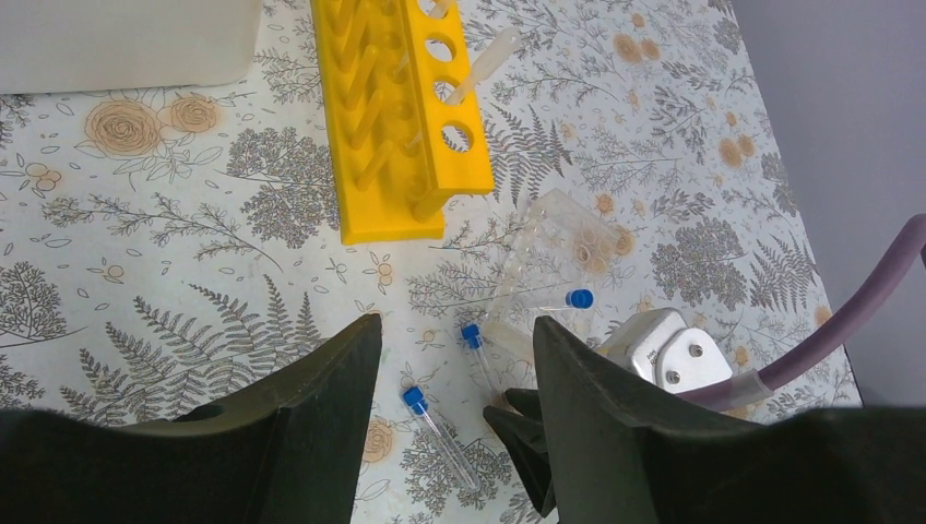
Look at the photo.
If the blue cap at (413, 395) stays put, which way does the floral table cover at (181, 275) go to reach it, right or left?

right

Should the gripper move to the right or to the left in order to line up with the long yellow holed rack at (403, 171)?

left

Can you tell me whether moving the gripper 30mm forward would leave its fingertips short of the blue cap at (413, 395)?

yep

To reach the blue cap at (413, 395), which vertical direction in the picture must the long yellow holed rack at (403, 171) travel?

down

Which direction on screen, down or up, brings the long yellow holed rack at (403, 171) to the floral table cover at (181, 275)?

down

